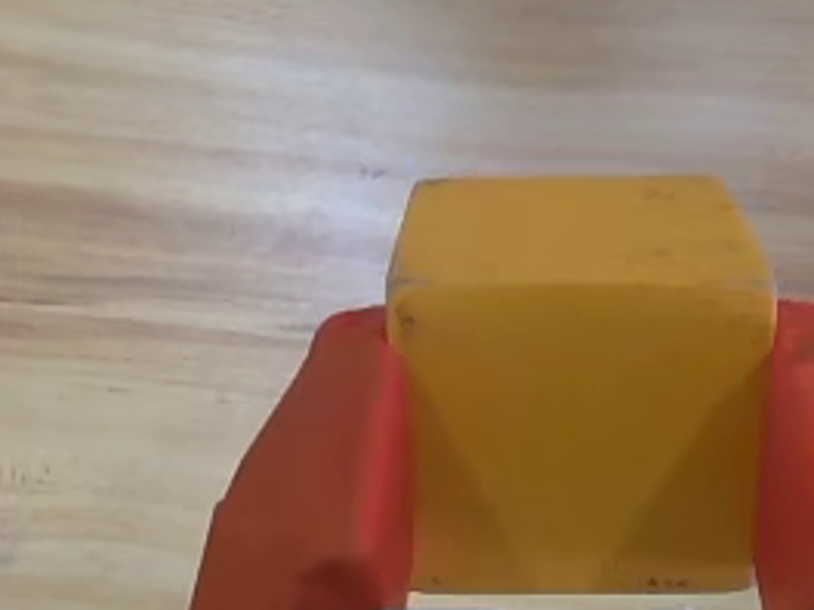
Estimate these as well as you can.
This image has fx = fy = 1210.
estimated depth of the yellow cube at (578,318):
5.0 inches
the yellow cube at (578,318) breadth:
1.5 inches
